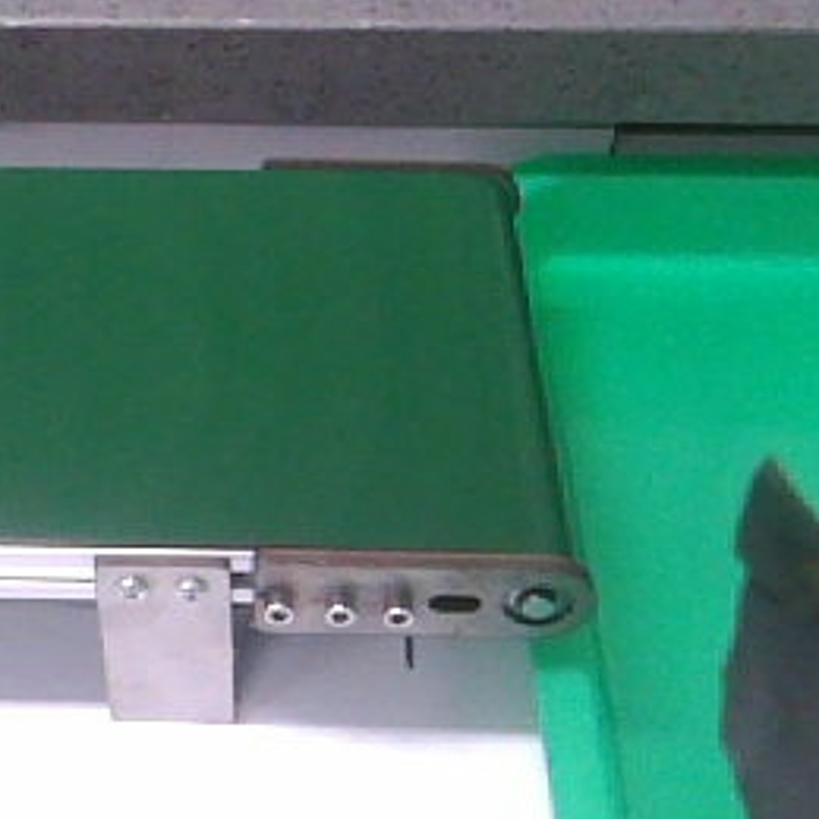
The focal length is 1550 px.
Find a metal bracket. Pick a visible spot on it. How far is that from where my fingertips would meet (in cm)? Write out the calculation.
Where the fingertips would meet: pixel (228, 660), depth ≈ 11.7 cm
Metal bracket: pixel (168, 609), depth ≈ 38.6 cm
Ahead = object depth − fingertip depth = 38.6 − 11.7 = 26.9 cm
Right of the fingertips ≈ -0.8 cm
Down from the fingertips ≈ 6.1 cm
Straight-line distance = √(ahead² + right² + down²) = √(26.9² + (-0.8)² + 6.1²) = 27.6 cm
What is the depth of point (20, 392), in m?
0.418
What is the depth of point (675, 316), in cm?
53.3
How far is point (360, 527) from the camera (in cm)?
38.0
